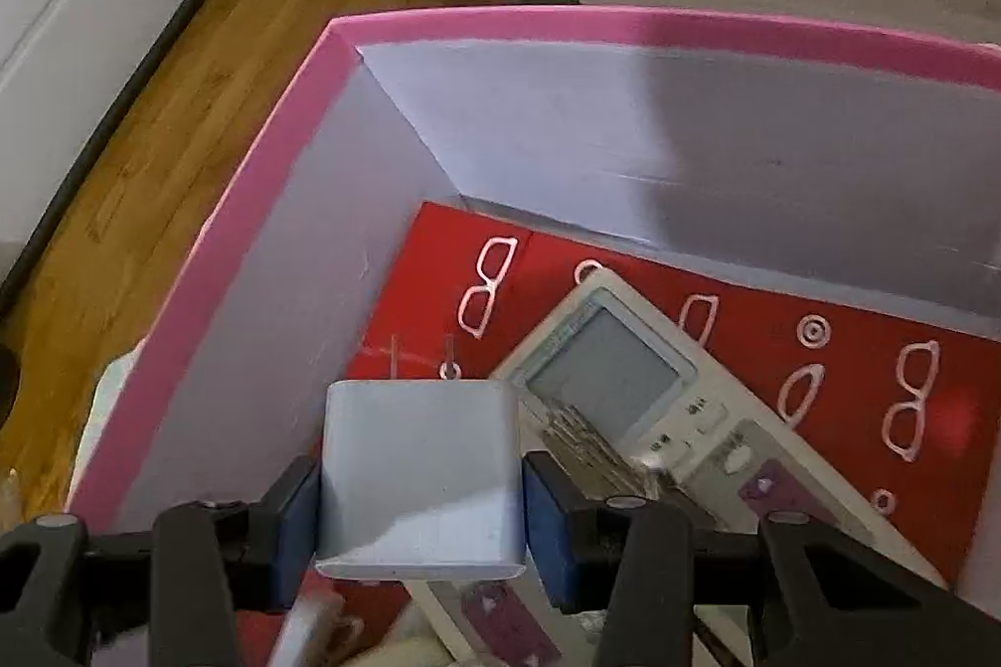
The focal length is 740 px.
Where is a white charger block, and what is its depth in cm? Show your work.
Pixel: (418, 457)
Endpoints: (420, 380), (420, 579)
Size in pixels = 579 - 380 = 199 px
Physical size: about 3.9 cm
Depth = focal length * physical size / size in pixels = 740 * 3.9 / 199 = 14.5 cm
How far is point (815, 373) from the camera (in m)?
0.19
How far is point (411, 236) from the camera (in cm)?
25.5
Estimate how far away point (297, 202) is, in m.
0.22
